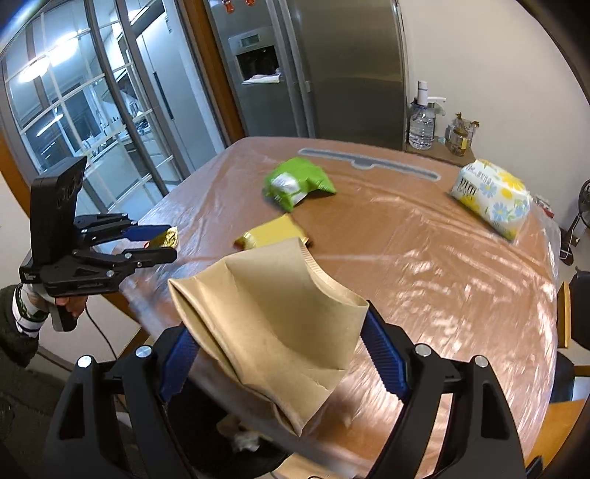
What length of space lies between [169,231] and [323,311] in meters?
0.191

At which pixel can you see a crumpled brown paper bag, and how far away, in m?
(273, 320), 0.095 m

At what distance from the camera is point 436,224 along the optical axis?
0.778 feet

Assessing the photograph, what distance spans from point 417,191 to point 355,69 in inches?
29.99

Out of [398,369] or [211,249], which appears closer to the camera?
[398,369]

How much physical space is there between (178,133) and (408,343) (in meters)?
2.100

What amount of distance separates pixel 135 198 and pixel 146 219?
0.778 m

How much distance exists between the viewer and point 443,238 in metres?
0.221

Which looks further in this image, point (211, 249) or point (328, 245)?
point (211, 249)

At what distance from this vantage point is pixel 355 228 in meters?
0.261

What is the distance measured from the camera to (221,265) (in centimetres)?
9.8

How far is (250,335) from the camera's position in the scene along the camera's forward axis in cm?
9.2

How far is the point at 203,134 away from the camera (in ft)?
4.679

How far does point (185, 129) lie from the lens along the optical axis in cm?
153.1

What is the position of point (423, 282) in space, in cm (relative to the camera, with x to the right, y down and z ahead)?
(14.0, 3.4, 19.5)

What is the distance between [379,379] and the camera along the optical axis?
150 mm

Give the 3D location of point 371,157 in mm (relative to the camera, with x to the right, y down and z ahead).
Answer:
(157, -163, 361)

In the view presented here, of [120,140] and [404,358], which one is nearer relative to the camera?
[404,358]
